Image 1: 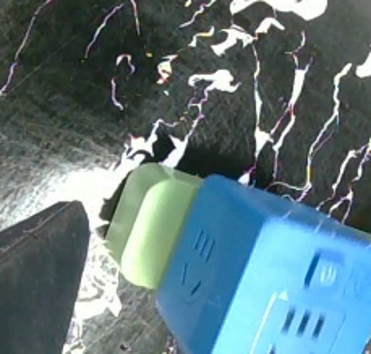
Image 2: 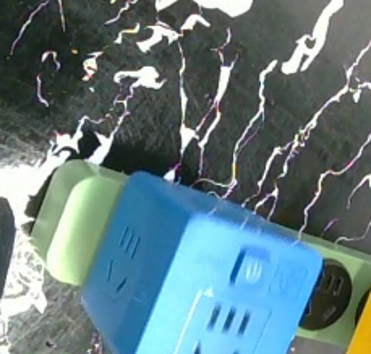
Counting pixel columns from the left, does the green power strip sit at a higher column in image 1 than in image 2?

yes

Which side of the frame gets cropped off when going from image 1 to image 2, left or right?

left

